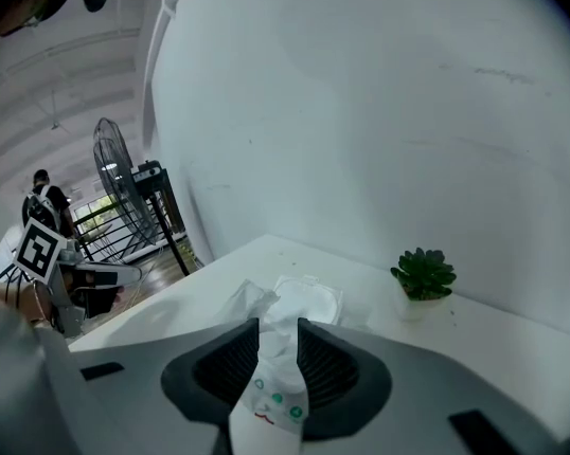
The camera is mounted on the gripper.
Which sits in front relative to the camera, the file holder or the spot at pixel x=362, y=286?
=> Can't see any file holder.
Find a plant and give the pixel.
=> x=424, y=275
